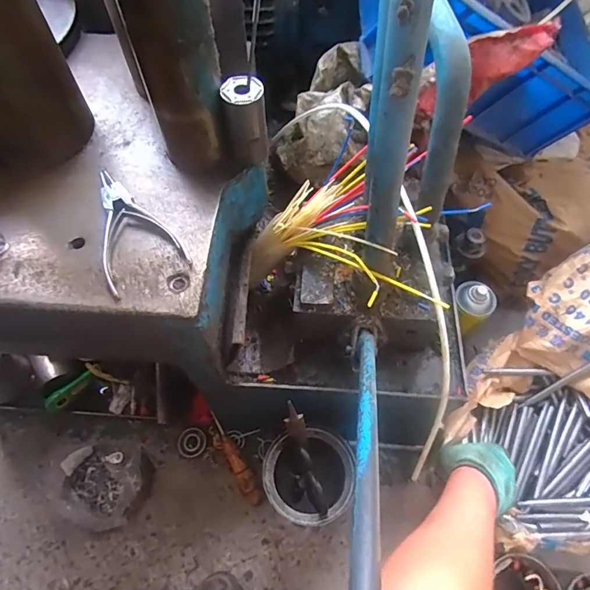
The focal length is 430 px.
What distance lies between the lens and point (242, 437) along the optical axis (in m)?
0.70

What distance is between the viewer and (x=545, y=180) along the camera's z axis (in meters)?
0.74

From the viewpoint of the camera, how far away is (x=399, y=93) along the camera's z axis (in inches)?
10.68

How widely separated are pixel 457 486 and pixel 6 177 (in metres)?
0.57

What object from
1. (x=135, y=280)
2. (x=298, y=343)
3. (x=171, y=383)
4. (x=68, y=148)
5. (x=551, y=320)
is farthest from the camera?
(x=171, y=383)

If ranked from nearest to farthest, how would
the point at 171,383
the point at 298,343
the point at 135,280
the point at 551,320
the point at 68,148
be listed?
the point at 135,280
the point at 68,148
the point at 298,343
the point at 551,320
the point at 171,383

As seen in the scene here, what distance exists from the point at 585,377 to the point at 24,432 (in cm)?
88.8

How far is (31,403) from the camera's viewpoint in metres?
0.70

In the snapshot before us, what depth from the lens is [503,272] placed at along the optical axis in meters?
0.78

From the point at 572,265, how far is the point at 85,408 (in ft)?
2.58

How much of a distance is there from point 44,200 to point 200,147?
15.7cm

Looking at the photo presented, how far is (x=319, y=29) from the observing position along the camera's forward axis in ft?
2.14

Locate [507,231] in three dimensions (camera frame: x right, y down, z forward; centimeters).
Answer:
(36.7, -11.0, 73.5)

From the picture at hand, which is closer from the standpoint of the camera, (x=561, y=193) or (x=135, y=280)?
(x=135, y=280)

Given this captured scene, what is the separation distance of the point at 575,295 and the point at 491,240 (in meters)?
0.19

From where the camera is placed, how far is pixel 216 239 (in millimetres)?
401

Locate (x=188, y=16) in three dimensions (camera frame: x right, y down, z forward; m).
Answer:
(-0.076, -0.197, 0.302)

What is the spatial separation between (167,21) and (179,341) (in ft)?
0.83

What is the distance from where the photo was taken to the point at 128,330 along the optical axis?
1.234 ft

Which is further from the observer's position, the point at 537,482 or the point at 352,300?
the point at 537,482

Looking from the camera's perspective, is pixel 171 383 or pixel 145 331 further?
pixel 171 383

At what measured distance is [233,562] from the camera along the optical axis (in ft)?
2.08

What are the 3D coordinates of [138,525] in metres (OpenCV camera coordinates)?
(-0.242, 0.357, 0.658)
